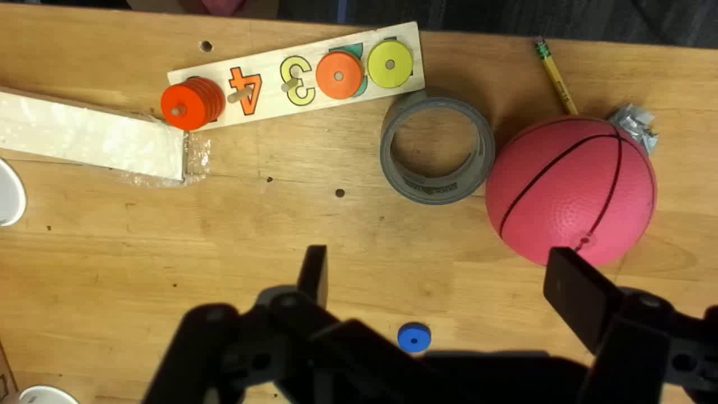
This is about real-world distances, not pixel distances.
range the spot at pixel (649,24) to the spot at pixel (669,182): 38 in
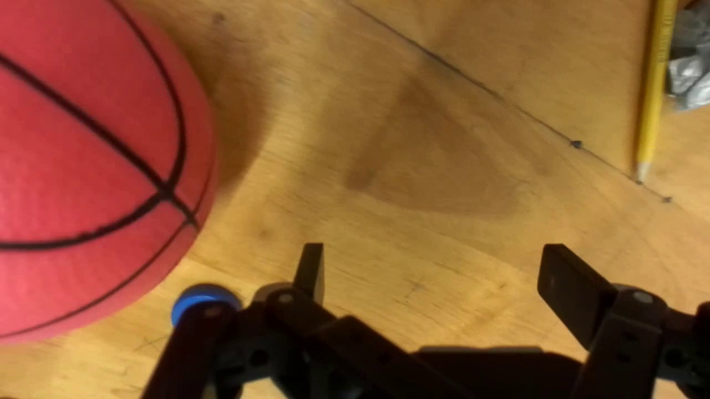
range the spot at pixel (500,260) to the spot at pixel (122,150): 8 in
